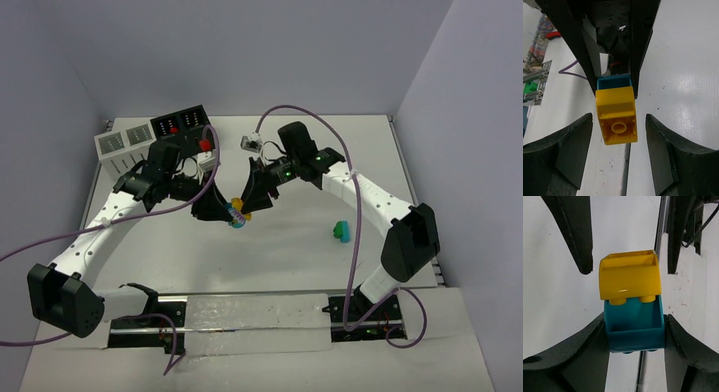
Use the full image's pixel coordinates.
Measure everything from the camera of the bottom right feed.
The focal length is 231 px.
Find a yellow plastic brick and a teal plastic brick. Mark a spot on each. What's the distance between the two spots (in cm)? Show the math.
Yellow plastic brick: at (630, 280), depth ≈ 11.6 cm
Teal plastic brick: at (634, 332), depth ≈ 12.2 cm
Difference in the image plane ≈ 2.8 cm
Depth difference = 12.2 - 11.6 = 0.6 cm
Straight-line distance = √(difference in the image plane² + depth difference²) = √(2.8² + 0.6²) = 2.9 cm
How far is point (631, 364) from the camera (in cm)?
38.9
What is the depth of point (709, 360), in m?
0.076
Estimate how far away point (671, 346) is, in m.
0.101
